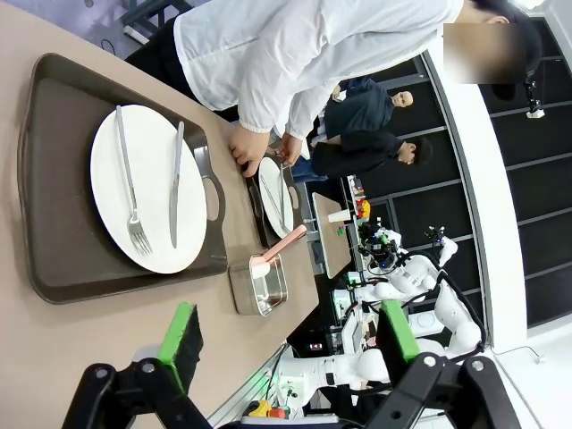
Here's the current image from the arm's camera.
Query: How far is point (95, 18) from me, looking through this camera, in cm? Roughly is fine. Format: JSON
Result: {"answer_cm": 129}
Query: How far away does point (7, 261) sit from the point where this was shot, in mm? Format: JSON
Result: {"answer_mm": 225}
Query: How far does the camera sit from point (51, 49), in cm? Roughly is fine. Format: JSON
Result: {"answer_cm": 30}
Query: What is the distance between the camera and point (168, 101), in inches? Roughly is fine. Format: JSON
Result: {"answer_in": 22}
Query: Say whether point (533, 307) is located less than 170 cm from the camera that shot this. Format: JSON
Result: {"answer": false}
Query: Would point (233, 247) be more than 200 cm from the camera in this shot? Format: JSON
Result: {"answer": false}
